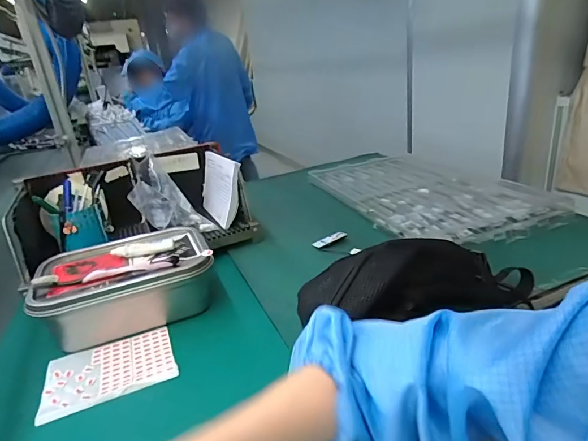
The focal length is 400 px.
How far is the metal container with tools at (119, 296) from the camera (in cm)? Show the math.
Edges: (26, 313), (213, 257)
True span: about 29.6 cm
Span in the image = sqrt((213 - 26)^2 + (313 - 257)^2) = 195 px
Depth = focal length * true span / span in the image = 400 * 29.6 / 195 = 60.7 cm
